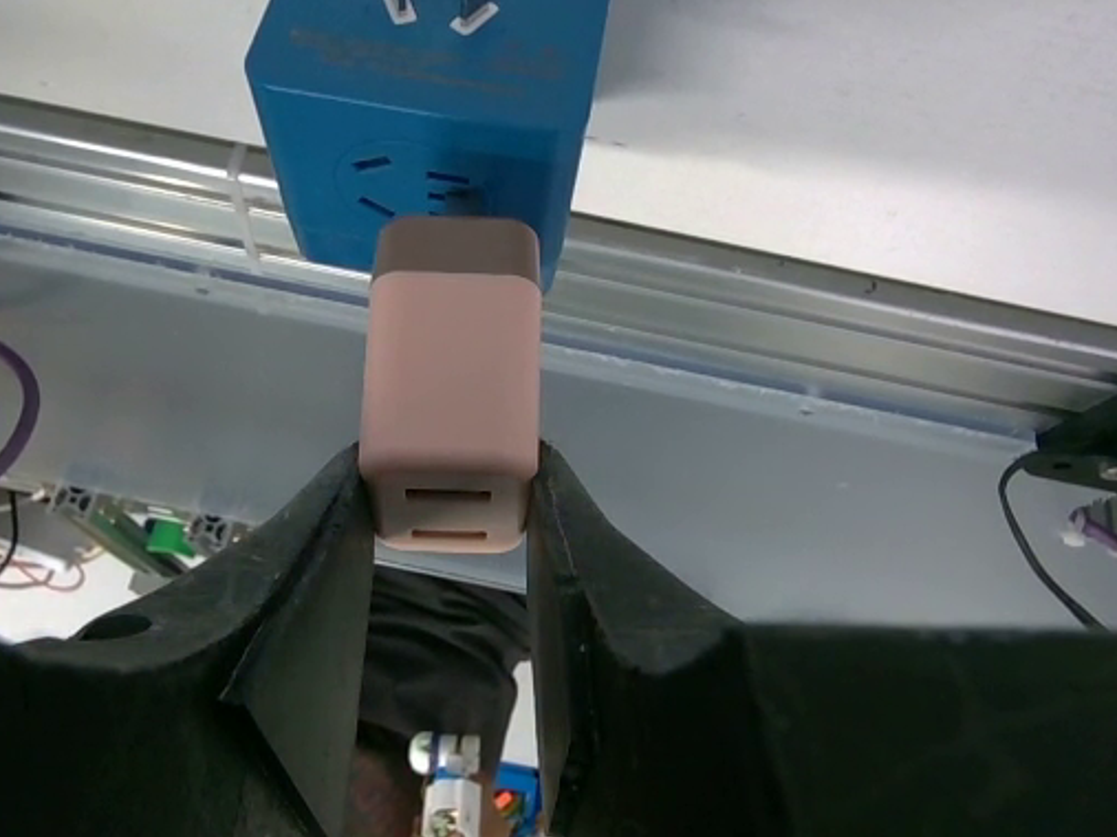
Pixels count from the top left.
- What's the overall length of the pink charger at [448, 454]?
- 5.5 centimetres
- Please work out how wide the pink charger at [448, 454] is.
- 2.6 centimetres
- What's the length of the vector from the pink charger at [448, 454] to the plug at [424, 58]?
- 6.9 centimetres
